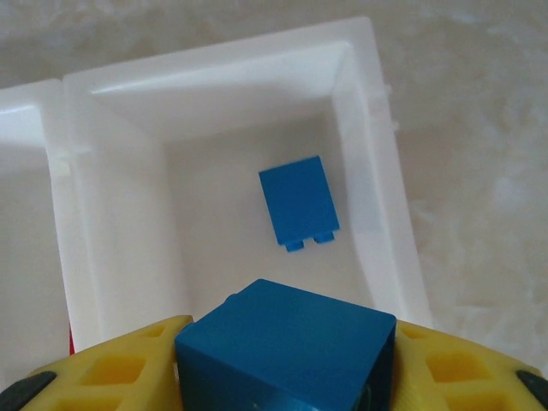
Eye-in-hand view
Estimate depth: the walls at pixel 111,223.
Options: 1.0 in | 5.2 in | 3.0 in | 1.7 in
5.2 in
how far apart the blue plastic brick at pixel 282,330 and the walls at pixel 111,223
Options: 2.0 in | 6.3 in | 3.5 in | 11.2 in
3.5 in
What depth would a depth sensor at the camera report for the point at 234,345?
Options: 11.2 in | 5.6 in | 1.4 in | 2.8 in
2.8 in
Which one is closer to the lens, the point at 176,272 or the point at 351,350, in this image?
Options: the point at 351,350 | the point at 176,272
the point at 351,350
